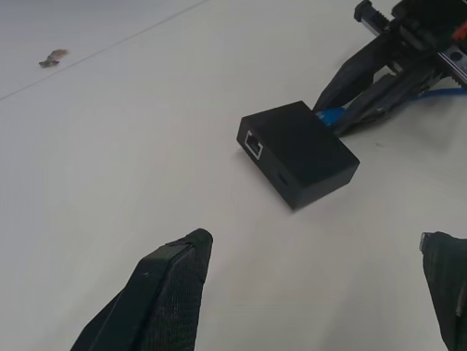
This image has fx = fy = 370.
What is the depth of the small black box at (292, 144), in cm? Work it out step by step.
Physical size ≈ 6.0 cm
Edge pixels: (265, 111), (331, 192)
Size in the image = √((331 − 265)² + (192 − 111)²) = 104 px
Depth = focal length × physical size / size in the image = 370 × 6.0 / 104 = 21.3 cm
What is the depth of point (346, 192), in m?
0.218
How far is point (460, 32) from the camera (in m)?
0.207
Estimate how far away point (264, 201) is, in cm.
20.7
